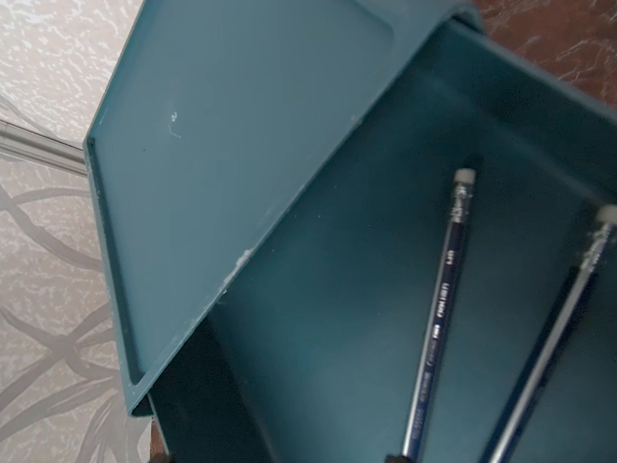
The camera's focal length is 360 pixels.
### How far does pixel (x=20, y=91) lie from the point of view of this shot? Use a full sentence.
The distance from the camera to pixel (x=20, y=91) is 47 cm.

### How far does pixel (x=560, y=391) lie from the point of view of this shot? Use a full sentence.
The distance from the camera to pixel (x=560, y=391) is 12 cm.

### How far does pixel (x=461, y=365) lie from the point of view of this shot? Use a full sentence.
The distance from the camera to pixel (x=461, y=365) is 14 cm.

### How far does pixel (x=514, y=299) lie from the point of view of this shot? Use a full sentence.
The distance from the camera to pixel (x=514, y=299) is 14 cm.

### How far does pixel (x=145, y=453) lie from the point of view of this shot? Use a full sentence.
The distance from the camera to pixel (x=145, y=453) is 57 cm.

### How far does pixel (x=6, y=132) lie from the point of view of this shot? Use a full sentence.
The distance from the camera to pixel (x=6, y=132) is 52 cm.

